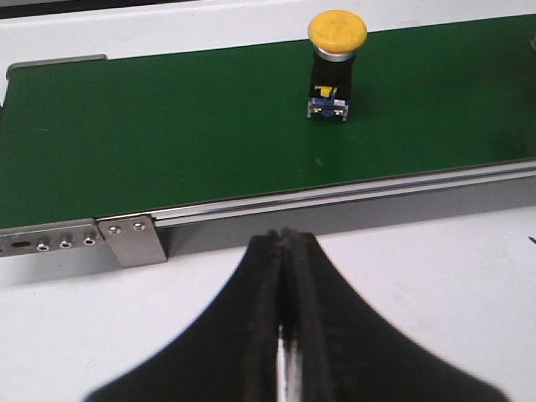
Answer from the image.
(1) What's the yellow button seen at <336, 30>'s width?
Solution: ~36 mm.
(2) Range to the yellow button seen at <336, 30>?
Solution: ~310 mm.
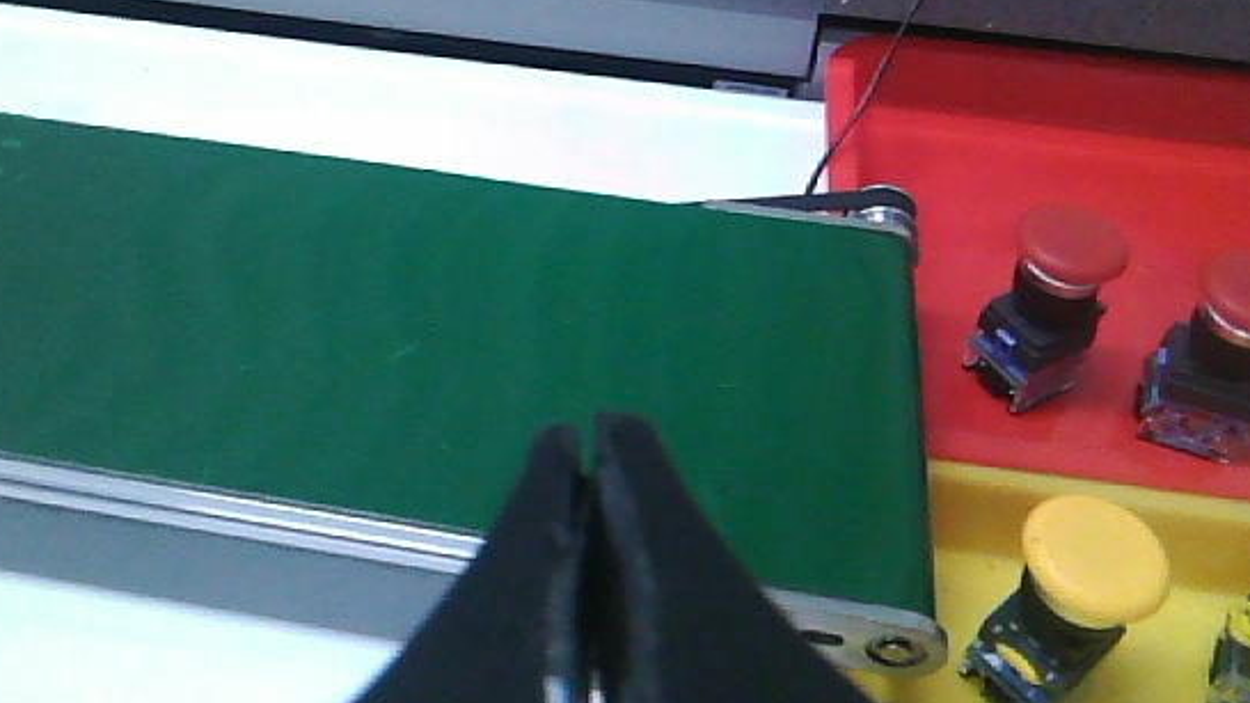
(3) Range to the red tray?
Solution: ~563 mm.
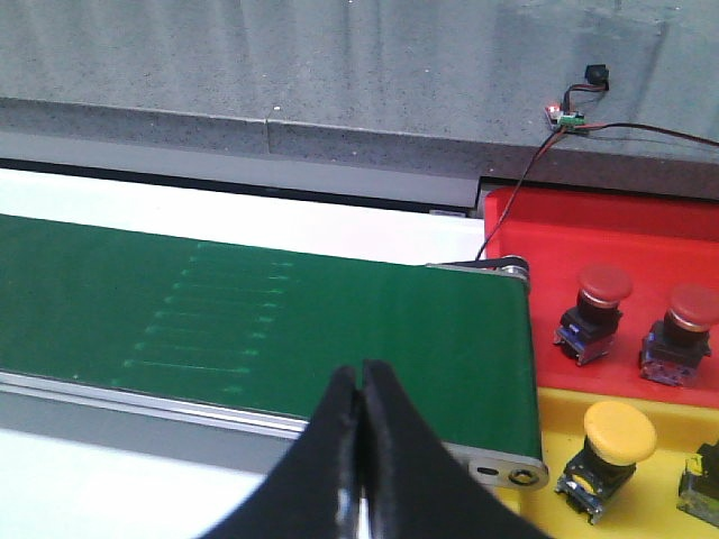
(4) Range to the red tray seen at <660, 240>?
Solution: ~561 mm.
